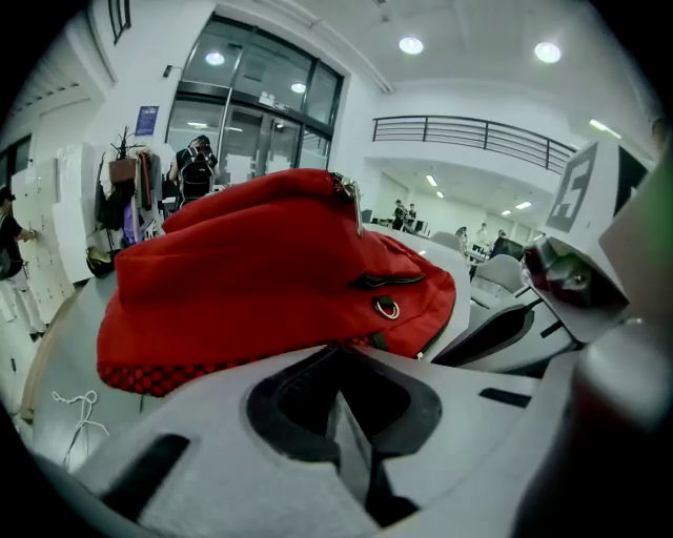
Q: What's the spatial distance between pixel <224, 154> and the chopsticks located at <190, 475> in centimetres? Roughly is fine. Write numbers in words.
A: no chopsticks visible
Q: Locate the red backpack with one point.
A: <263, 262>
